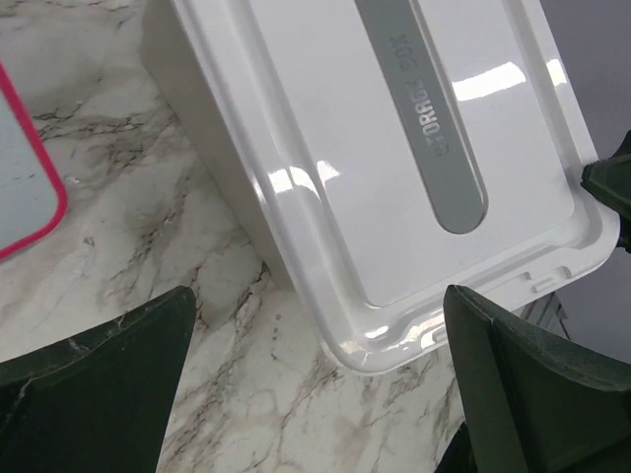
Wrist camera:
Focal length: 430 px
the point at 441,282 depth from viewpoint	0.249 metres
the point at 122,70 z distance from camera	0.346 metres
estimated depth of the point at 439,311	0.248 metres
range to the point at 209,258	0.365 metres
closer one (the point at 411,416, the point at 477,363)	the point at 477,363
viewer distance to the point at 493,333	0.101 metres
